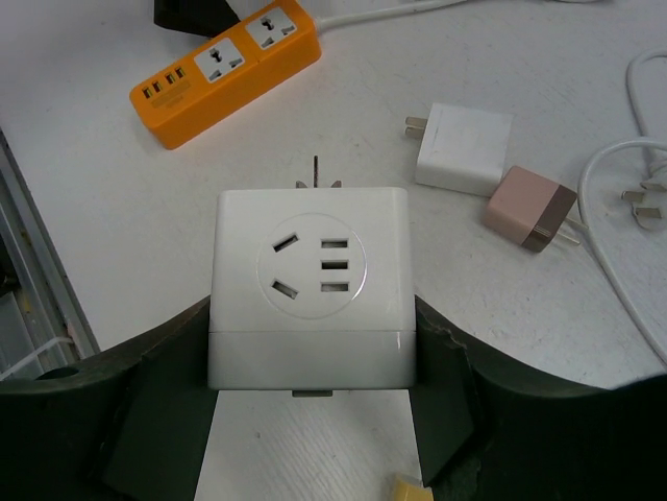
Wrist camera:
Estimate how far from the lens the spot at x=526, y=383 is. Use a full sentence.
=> The distance from the camera to the spot at x=526, y=383 comes out to 7.1 cm.
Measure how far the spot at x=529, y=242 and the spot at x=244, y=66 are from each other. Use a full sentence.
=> As the crow flies, the spot at x=529, y=242 to the spot at x=244, y=66 is 25.1 cm.
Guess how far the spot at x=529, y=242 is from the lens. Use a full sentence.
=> From where the picture was taken, the spot at x=529, y=242 is about 26.2 cm away.
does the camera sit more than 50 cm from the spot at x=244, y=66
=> No
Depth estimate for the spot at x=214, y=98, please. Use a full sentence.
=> Measured from the camera, the spot at x=214, y=98 is 32.6 cm away.
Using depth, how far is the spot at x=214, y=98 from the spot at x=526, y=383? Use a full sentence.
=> The segment joining the spot at x=214, y=98 and the spot at x=526, y=383 has a length of 32.2 cm.
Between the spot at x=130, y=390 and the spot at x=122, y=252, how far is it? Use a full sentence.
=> The estimated distance from the spot at x=130, y=390 to the spot at x=122, y=252 is 27.8 cm.
